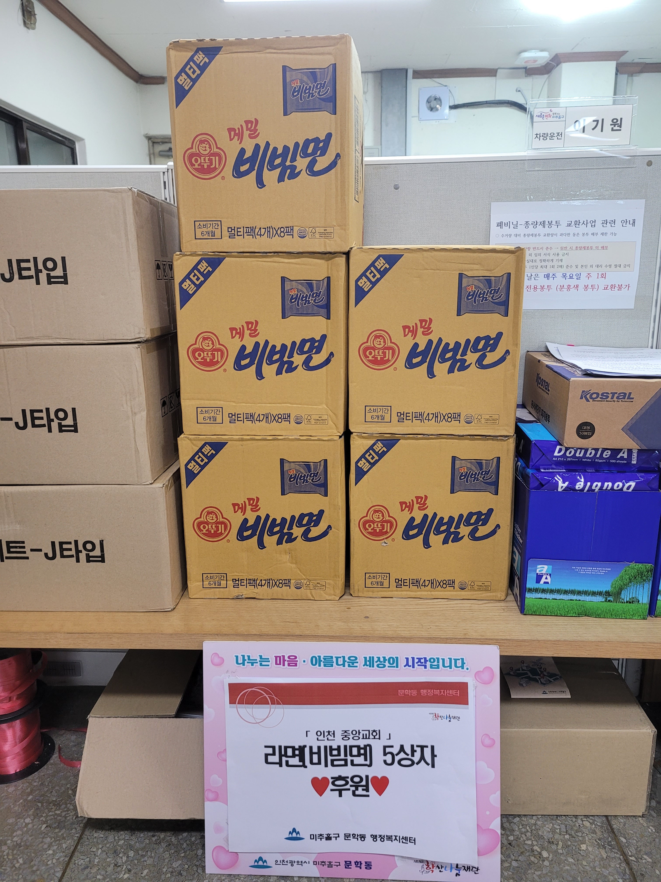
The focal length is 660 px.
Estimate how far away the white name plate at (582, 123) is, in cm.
127.7
